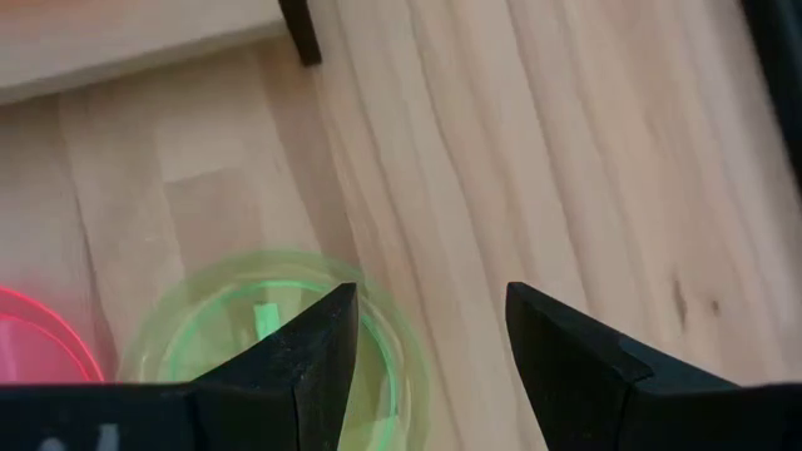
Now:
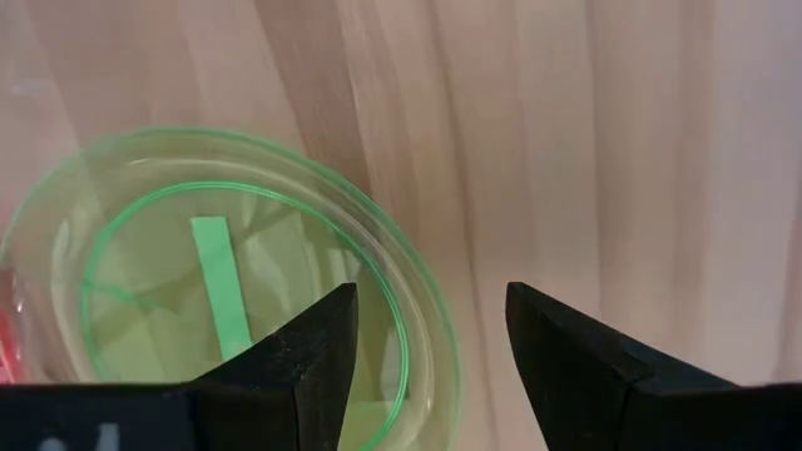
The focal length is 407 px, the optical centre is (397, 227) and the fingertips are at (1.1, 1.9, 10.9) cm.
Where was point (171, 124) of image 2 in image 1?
[243, 251]
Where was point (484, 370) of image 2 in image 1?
[448, 405]
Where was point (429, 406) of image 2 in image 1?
[412, 423]
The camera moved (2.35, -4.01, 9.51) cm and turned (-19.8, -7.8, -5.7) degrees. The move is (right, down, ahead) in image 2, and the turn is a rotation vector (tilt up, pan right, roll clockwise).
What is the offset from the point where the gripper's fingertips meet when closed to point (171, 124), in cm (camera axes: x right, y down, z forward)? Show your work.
Match in image 1: (243, 251)
Lens distortion: small
Corrected for the turn = (243, 251) rotated by (19.8, 7.8, 5.7) degrees = (304, 96)
Shift in x = 304 - 171 = 133 px
Pixels from centre = 304 - 397 = -93 px
Depth = (focal length · move right - pixels from centre · move ahead) / shift = (407 · 2.35 - (-93) · 9.51) / 133 = (956.45 - (-884.43)) / 133 = 1840.88 / 133 = 13.8 cm
Right of the camera = (x - centre x) · depth / focal length = (171 - 397) · 13.8 / 407 = -7.7 cm
Down from the camera = (y - centre y) · depth / focal length = (124 - 227) · 13.8 / 407 = -3.5 cm
From the fingertips = (right, down, depth) - fingertips = (-7.7, -3.5, 13.8) - (1.1, 1.9, 10.9) = (-8.8, -5.4, 2.9) cm
Would the fingertips close on that exact spot? no
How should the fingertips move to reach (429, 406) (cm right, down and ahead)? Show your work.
Match in image 1: (412, 423)
Lens distortion: small
Corrected for the turn = (412, 423) rotated by (19.8, 7.8, 5.7) degrees = (453, 273)
Shift in y = 273 - 406 = -133 px
Pixels from centre = 273 - 227 = 46 px
Depth = (focal length · move down - pixels from centre · move ahead) / shift = (407 · (-4.01) - 46 · 9.51) / (-133) = (-1632.07 - 437.46) / (-133) = -2069.53 / (-133) = 15.6 cm
Right of the camera = (x - centre x) · depth / focal length = (429 - 397) · 15.6 / 407 = 1.2 cm
Down from the camera = (y - centre y) · depth / focal length = (406 - 227) · 15.6 / 407 = 6.9 cm
From the fingertips = (right, down, depth) - fingertips = (1.2, 6.9, 15.6) - (1.1, 1.9, 10.9) = (0.1, 5.0, 4.7) cm
Would the fingertips close on that exact spot? no
